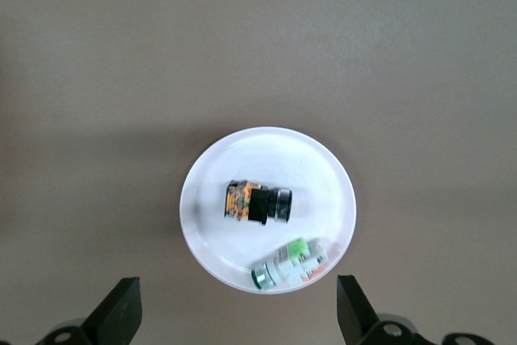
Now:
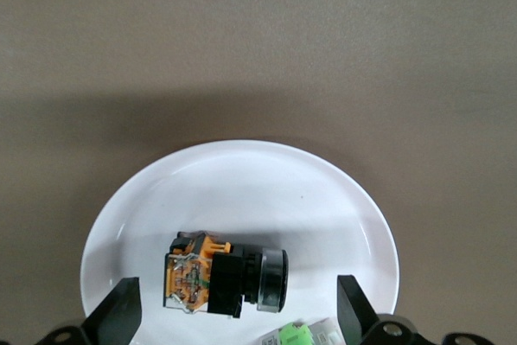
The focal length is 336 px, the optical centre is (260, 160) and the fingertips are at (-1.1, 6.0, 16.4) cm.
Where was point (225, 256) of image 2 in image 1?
[258, 190]
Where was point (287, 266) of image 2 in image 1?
[291, 198]
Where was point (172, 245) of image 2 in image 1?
[229, 184]
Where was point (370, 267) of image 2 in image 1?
[340, 205]
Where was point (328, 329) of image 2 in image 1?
[316, 241]
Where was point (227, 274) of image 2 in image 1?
[259, 198]
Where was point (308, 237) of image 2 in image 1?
[305, 185]
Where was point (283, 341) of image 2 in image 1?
[290, 246]
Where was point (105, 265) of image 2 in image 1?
[193, 196]
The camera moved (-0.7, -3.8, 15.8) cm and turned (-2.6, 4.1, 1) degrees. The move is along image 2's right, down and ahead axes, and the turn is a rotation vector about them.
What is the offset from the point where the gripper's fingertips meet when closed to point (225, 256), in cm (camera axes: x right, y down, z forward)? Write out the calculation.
In image 1: (258, 190)
Lens distortion: small
Corrected for the turn = (258, 190) rotated by (2.6, -4.1, -1) degrees = (234, 175)
Disparity in y = 175 - 256 = -81 px
Pixels from centre = 175 - 160 = 15 px
Depth = (focal length · move down - pixels from centre · move ahead) / disparity = (336 · (-3.8) - 15 · 15.8) / (-81) = (-1276.8 - 237) / (-81) = -1513.8 / (-81) = 18.7 cm
Right of the camera = (x - centre x) · depth / focal length = (225 - 260) · 18.7 / 336 = -1.9 cm
Down from the camera = (y - centre y) · depth / focal length = (256 - 160) · 18.7 / 336 = 5.3 cm
Offset = (right, down, depth) - fingertips = (-1.9, 5.3, 18.7) - (-1.1, 6.0, 16.4) = (-0.8, -0.7, 2.3) cm
Would the fingertips close on that exact spot? no
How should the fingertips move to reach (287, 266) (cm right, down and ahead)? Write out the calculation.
In image 1: (291, 198)
Lens distortion: small
Corrected for the turn = (291, 198) rotated by (2.6, -4.1, -1) degrees = (267, 182)
Disparity in y = 182 - 266 = -84 px
Pixels from centre = 182 - 160 = 22 px
Depth = (focal length · move down - pixels from centre · move ahead) / disparity = (336 · (-3.8) - 22 · 15.8) / (-84) = (-1276.8 - 347.6) / (-84) = -1624.4 / (-84) = 19.3 cm
Right of the camera = (x - centre x) · depth / focal length = (287 - 260) · 19.3 / 336 = 1.6 cm
Down from the camera = (y - centre y) · depth / focal length = (266 - 160) · 19.3 / 336 = 6.1 cm
Offset = (right, down, depth) - fingertips = (1.6, 6.1, 19.3) - (-1.1, 6.0, 16.4) = (2.7, 0.1, 2.9) cm
Would the fingertips close on that exact spot? no
